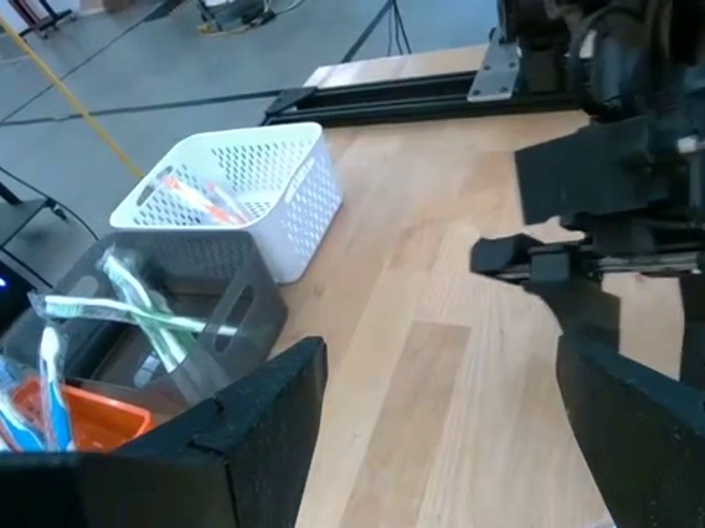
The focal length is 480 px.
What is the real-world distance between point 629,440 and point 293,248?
37.5 cm

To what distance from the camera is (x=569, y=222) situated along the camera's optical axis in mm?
216

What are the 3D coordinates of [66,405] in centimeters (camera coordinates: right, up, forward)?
(-21.2, -10.6, 37.1)

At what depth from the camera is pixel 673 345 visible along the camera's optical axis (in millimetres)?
286

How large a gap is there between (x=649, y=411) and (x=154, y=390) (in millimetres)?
325

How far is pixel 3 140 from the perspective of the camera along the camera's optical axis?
409.1 centimetres

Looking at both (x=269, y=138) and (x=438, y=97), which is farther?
(x=438, y=97)

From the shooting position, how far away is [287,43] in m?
3.489

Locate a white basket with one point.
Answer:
[238, 185]

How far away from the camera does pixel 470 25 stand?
105.93 inches

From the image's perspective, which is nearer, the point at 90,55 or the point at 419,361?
the point at 419,361

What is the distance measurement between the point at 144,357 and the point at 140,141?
3.074 m

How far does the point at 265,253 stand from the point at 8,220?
2.861 m

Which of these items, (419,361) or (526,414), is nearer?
(526,414)

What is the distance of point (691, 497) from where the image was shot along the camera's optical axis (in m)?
0.060

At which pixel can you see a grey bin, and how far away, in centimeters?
(172, 317), 41.6 centimeters

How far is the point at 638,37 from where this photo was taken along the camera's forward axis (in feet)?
0.616

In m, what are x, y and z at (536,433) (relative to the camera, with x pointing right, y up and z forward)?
(0.114, -0.105, 0.284)

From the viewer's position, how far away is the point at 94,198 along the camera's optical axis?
9.169 ft
